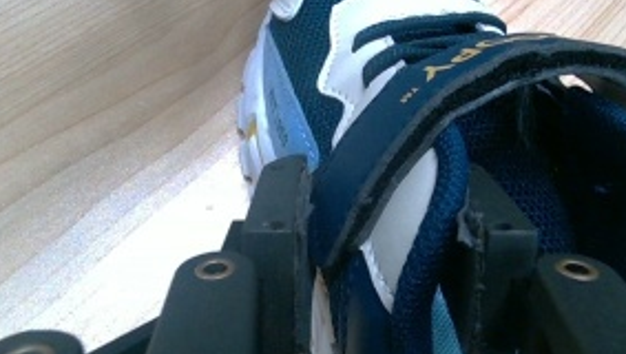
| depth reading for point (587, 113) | 0.100 meters |
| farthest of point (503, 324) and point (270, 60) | Point (270, 60) |
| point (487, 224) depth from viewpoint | 0.072 meters |
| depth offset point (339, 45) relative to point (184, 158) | -0.037 meters |
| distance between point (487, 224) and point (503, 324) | 0.017 meters |
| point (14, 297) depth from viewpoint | 0.148 meters |
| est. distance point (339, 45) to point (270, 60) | 0.025 meters |
